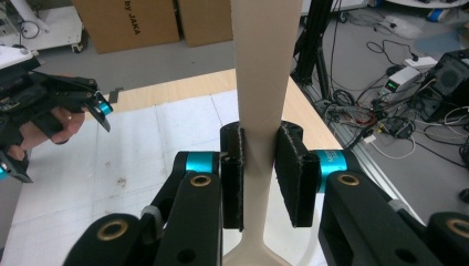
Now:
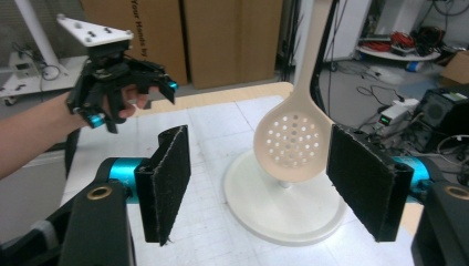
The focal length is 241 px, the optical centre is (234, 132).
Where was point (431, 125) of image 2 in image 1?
[442, 93]
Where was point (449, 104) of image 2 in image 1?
[467, 72]
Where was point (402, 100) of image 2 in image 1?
[415, 59]
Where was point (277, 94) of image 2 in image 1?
hidden
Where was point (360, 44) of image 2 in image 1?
out of view
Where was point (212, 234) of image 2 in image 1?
out of view
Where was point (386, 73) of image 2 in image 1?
[403, 24]
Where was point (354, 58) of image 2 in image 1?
[368, 5]
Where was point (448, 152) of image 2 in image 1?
[456, 121]
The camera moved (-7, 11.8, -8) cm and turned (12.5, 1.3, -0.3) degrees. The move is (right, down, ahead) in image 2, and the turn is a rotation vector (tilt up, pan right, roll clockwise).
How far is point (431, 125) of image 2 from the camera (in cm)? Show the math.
In image 1: (442, 93)
Lens distortion: small
With the camera's turn undone = (442, 93) rotated by (-12.5, -1.3, 0.3) degrees = (431, 147)
Disparity in y = 147 - 125 = 22 px
Pixels from centre = 147 - 132 = 15 px
Depth = (focal length * move down - pixels from centre * move ahead) / disparity = (241 * 11.8 - 15 * (-8)) / 22 = (2843.8 - (-120)) / 22 = 2963.8 / 22 = 134.7 cm
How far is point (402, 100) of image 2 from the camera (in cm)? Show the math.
In image 1: (415, 59)
Lens distortion: small
With the camera's turn undone = (415, 59) rotated by (-12.5, -1.3, 0.3) degrees = (400, 115)
Disparity in y = 115 - 100 = 15 px
Pixels from centre = 115 - 132 = -17 px
Depth = (focal length * move down - pixels from centre * move ahead) / disparity = (241 * 11.8 - (-17) * (-8)) / 15 = (2843.8 - 136) / 15 = 2707.8 / 15 = 180.5 cm
